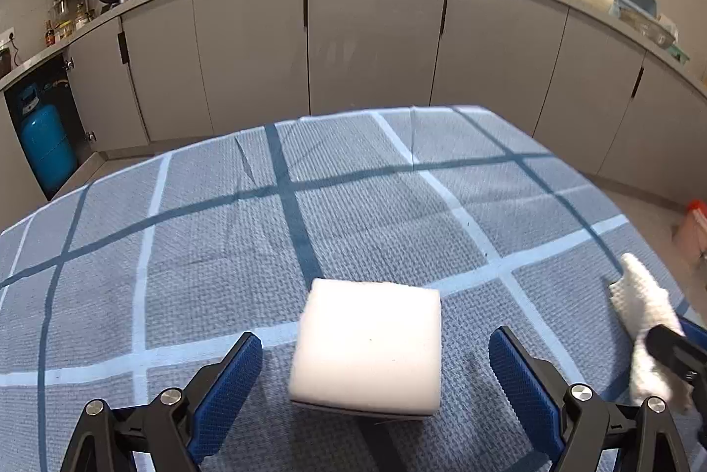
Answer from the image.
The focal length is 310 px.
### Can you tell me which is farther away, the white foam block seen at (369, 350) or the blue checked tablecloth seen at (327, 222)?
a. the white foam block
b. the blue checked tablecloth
b.

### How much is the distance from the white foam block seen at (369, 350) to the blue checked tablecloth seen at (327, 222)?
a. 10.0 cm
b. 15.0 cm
a.

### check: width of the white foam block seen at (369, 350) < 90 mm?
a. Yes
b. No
a.

